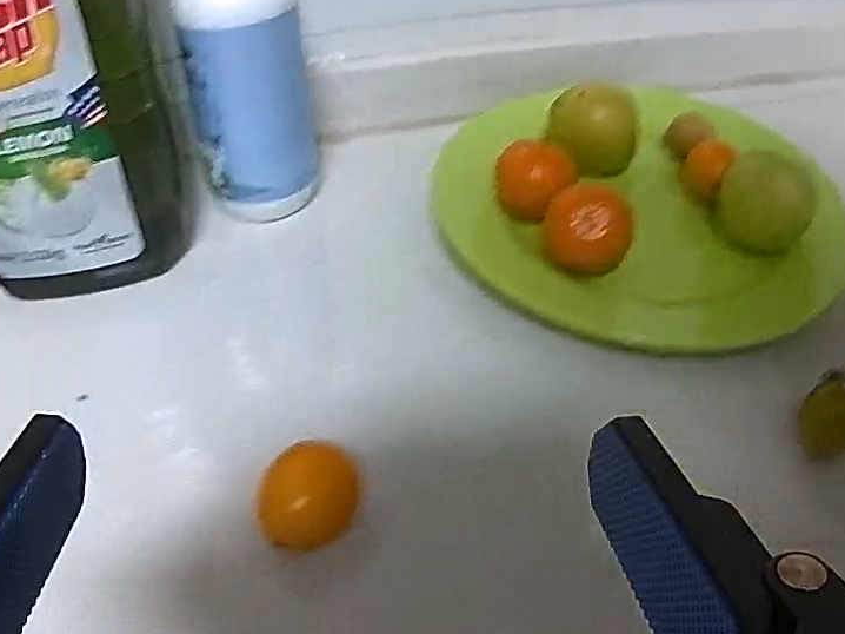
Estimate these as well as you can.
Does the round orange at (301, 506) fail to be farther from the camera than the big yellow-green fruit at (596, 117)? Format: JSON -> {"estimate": "yes"}
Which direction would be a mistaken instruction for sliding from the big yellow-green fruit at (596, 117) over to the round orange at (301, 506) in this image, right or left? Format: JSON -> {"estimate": "right"}
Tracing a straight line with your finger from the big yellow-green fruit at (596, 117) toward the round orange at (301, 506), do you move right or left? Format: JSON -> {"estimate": "left"}
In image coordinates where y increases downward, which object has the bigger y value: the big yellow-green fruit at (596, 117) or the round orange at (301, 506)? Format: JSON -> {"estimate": "the round orange"}
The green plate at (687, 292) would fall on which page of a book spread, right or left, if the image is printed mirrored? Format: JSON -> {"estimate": "left"}
